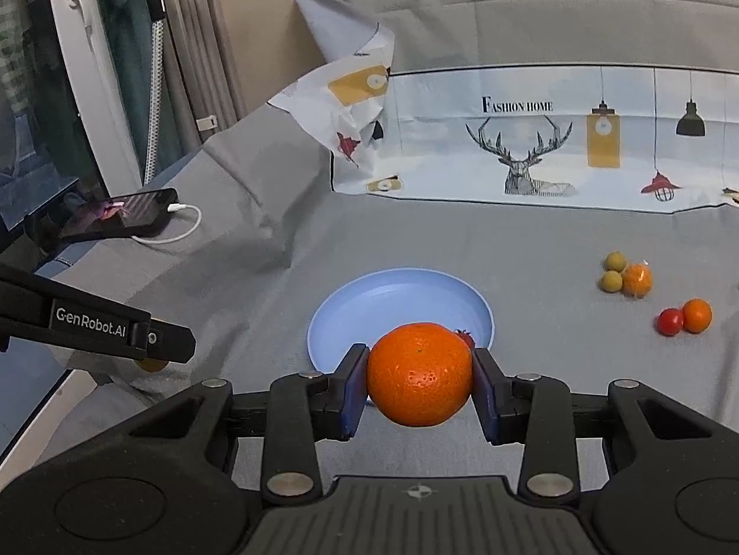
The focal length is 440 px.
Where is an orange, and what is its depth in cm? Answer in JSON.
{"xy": [420, 366], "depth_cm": 11.8}
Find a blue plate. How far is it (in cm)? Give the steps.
Position in the image: (377, 303)
Edges: (308, 329), (486, 301)
Size in pixels = sqrt((486 - 308)^2 + (329 - 301)^2) = 180 px
True size: about 19.6 cm
Depth = focal length * true size / size in pixels = 440 * 19.6 / 180 = 47.9 cm
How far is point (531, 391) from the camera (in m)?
0.10
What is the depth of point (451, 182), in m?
0.76
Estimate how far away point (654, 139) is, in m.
0.68
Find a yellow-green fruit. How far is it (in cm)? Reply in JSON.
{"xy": [610, 281], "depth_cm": 49.6}
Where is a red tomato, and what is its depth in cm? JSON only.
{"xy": [669, 324], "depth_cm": 42.3}
